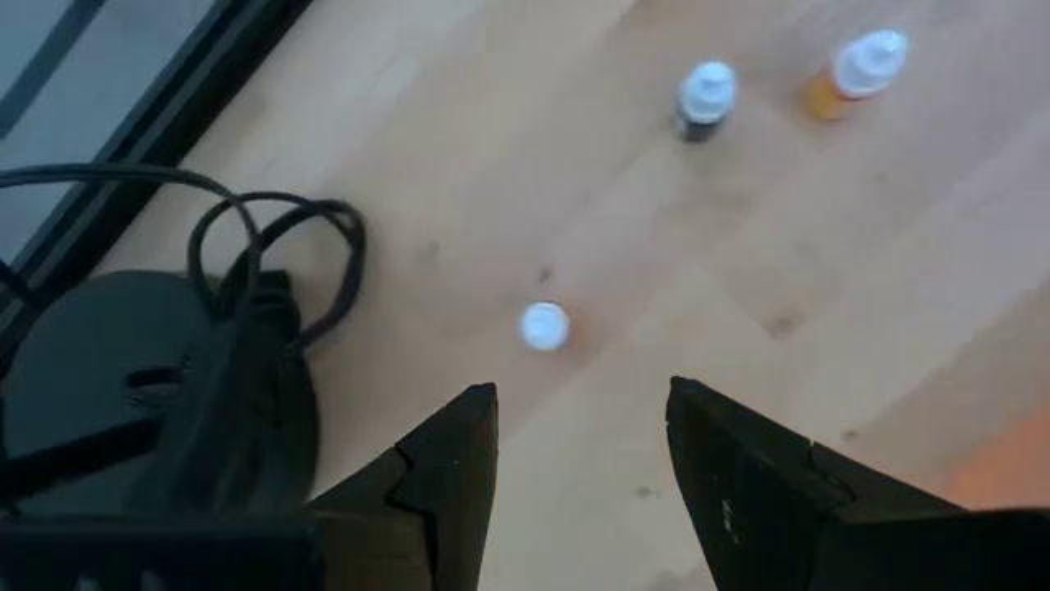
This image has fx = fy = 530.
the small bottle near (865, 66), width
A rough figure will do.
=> 18 mm.
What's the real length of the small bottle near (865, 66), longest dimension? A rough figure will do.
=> 41 mm.
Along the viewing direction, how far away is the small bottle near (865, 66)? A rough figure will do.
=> 172 mm.
